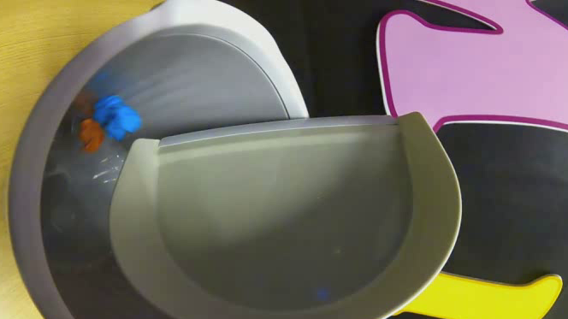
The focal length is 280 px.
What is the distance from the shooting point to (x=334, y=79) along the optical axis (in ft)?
1.023

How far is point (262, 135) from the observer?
0.601 feet

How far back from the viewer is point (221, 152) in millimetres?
181

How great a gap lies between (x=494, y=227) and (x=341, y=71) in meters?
0.283

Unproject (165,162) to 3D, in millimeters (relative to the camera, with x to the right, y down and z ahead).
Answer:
(-84, 0, 182)

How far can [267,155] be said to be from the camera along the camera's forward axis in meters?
0.179

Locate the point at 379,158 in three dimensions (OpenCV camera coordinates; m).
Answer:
(0.063, -0.002, 0.174)

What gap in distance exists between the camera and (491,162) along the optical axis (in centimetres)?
23.3

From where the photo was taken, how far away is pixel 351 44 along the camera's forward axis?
28.5 cm

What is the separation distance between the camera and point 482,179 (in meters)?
0.244

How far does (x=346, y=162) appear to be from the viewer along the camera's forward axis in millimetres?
175

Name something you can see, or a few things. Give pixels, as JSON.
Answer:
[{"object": "dustpan", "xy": [281, 224]}]
